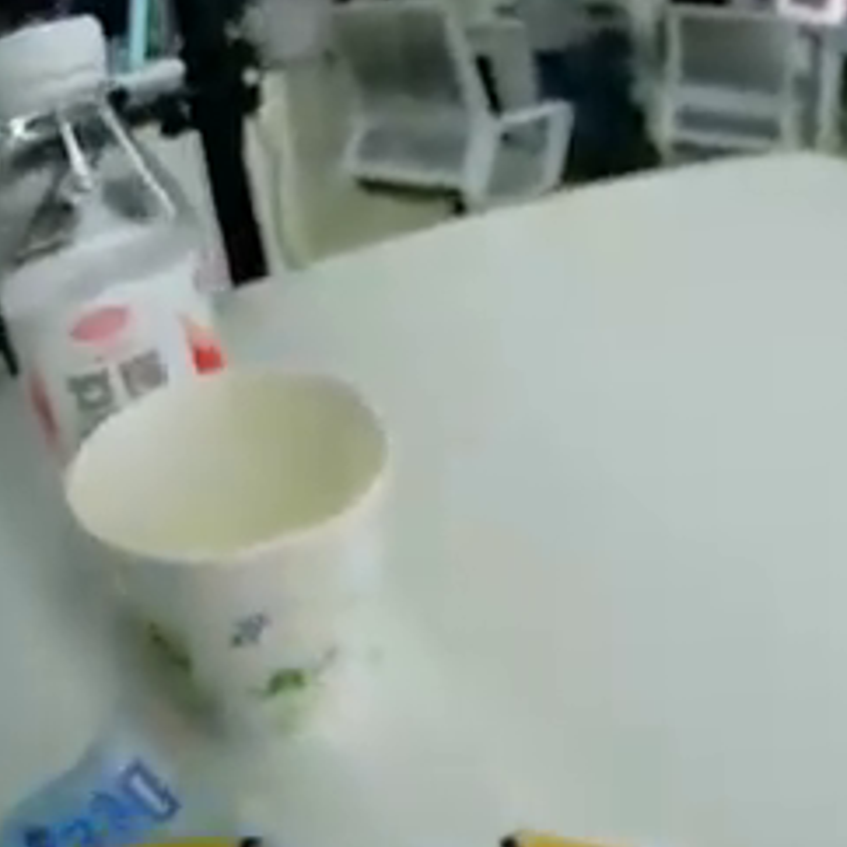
Q: If you slide a card upward over the picture from the bottom, which of the paper cup or the bottle at (103, 288) disappears later?
A: the bottle
Q: If the paper cup were pushed directly away from the centre of the photo, which way would it move in the image, right or left?
A: left
